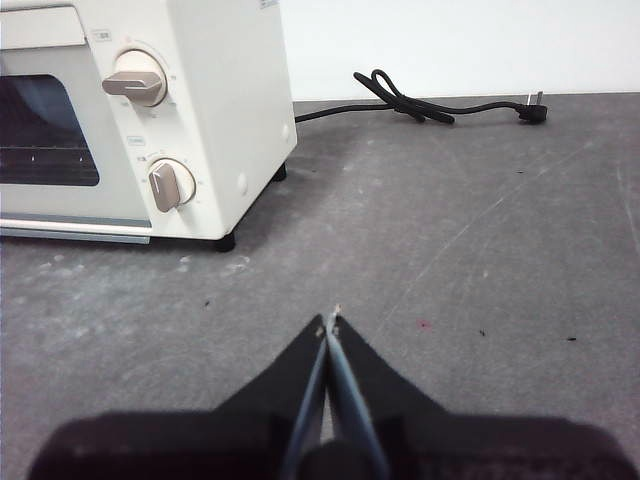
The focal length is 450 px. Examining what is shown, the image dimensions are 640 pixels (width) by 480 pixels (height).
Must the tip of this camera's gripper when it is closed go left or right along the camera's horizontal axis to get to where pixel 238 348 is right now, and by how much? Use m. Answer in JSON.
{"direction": "left", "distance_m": 0.058}

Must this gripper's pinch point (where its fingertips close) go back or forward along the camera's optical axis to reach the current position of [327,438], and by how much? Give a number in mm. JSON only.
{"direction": "forward", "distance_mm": 97}

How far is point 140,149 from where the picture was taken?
32.6 centimetres

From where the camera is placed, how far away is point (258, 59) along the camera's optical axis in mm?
396

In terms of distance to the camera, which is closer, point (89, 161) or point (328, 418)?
point (328, 418)

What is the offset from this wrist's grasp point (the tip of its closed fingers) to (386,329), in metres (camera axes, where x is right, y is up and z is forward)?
(0.039, -0.035, 0.165)

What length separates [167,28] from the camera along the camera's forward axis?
10.82 inches

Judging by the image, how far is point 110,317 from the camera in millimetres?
331

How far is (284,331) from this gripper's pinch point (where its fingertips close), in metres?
0.178

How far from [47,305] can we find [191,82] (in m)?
0.206

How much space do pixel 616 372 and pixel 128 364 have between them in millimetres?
293

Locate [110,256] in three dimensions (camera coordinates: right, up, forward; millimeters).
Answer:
(-193, -16, 401)

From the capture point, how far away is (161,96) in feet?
0.969

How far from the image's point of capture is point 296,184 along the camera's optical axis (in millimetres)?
499

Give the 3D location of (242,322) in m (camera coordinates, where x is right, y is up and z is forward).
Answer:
(-0.060, -0.059, 0.315)

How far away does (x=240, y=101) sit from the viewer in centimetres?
36.6

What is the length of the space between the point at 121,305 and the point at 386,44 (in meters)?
0.558

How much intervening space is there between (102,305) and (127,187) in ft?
0.303

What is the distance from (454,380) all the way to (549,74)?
0.586m

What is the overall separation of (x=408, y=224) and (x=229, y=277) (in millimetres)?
165

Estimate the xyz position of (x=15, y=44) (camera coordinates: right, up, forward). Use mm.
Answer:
(-210, 130, 301)

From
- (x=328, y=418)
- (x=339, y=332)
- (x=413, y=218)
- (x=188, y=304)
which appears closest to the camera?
(x=339, y=332)

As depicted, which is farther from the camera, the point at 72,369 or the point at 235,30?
the point at 235,30

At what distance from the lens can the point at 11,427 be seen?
25.5 centimetres

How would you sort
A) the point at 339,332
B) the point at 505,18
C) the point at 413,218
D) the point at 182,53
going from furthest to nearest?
the point at 505,18
the point at 413,218
the point at 182,53
the point at 339,332

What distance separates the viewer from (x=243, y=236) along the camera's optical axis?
413 millimetres

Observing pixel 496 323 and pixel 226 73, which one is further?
pixel 226 73
